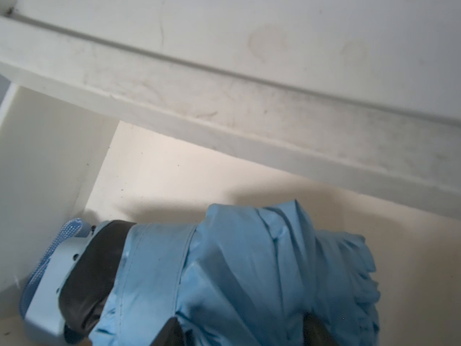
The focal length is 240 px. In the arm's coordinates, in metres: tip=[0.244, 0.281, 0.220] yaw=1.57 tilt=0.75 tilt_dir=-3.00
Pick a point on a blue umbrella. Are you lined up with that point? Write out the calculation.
Blue umbrella: at (241, 280)
Spot straight below the gripper: (236, 326)
Offset right in the image ≈ 0.003 m
Offset up in the image ≈ 0.016 m
Image right, in the arm's axes = (cos(yaw), sin(yaw)) = (cos(1.57), sin(1.57)) = (0.001, 1.000)
Image up, in the arm's axes = (-sin(yaw), cos(yaw)) = (-1.000, 0.001)
Move = offset right × image right + offset up × image up = 0.003 × (0.001, 1.000) + 0.016 × (-1.000, 0.001) = (-0.016, 0.003) m
New position = tip + move = (0.244, 0.281) + (-0.016, 0.003) = (0.228, 0.284) m
Distance to move = √((-0.016)² + 0.003²) = 0.016 m
Lined up (within 0.02 m)? 0.016 < 0.02, so yes
